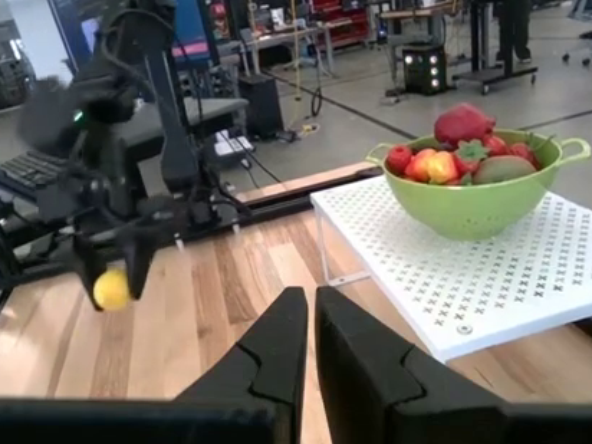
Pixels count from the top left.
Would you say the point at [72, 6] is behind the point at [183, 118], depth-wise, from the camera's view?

Yes.

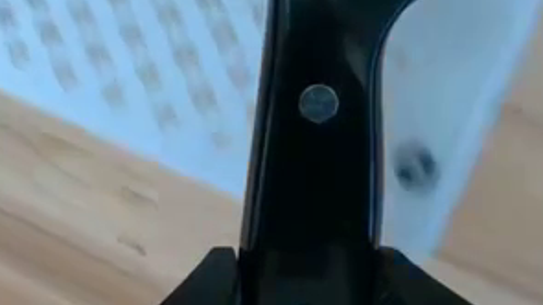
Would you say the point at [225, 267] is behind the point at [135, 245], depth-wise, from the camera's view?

No.

